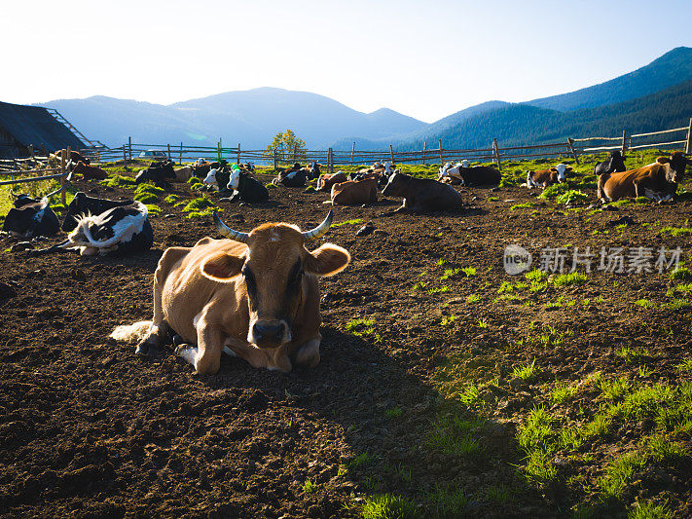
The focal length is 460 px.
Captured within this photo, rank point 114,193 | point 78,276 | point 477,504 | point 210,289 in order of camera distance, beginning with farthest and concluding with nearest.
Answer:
point 114,193
point 78,276
point 210,289
point 477,504

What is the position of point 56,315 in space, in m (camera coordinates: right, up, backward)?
(-4.48, -0.87, -7.03)

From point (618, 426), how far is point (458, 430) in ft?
3.75

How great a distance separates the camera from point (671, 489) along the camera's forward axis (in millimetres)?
2902

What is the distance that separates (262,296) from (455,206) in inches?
484

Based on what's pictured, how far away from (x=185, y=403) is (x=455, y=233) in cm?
864

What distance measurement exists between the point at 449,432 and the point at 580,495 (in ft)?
3.22

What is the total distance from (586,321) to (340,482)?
11.5 ft

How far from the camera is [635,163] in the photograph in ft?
79.5

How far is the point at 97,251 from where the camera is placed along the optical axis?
10737 millimetres

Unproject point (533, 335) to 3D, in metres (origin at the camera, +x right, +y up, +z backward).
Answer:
(2.06, -0.84, -5.18)

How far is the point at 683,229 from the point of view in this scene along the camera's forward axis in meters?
9.19

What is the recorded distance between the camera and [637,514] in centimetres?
273

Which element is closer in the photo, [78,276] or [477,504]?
[477,504]

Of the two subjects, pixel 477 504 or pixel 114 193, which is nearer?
pixel 477 504

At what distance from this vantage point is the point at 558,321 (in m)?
5.45

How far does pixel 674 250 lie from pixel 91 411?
881 centimetres

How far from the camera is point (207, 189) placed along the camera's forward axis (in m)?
25.6

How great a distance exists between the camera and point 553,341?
4.97 metres

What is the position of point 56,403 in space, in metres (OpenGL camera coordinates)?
(-2.89, -1.44, -4.53)

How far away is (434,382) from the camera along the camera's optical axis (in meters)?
4.58

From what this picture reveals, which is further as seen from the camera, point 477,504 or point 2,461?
point 2,461

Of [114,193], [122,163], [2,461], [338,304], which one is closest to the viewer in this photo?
[2,461]
